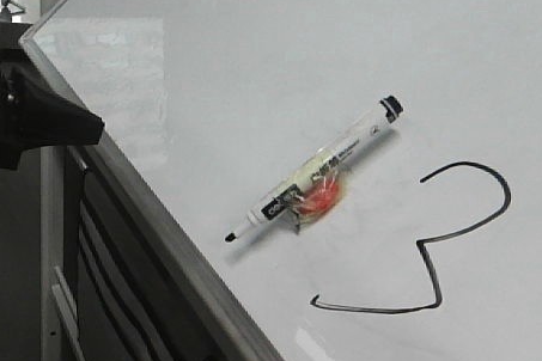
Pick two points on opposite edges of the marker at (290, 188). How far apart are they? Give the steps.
True span ≈ 14.1 cm
Edges: (226, 241), (399, 102)
Apparent span = sqrt((399 - 226)^2 + (241 - 102)^2) = 222 px
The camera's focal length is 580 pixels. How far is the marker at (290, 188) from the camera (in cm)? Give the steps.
Distance from the camera = focal length * true span / apparent span = 580 * 14.1 / 222 = 36.8 cm
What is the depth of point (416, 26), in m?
0.417
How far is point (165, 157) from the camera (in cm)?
50.5
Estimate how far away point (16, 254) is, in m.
1.129
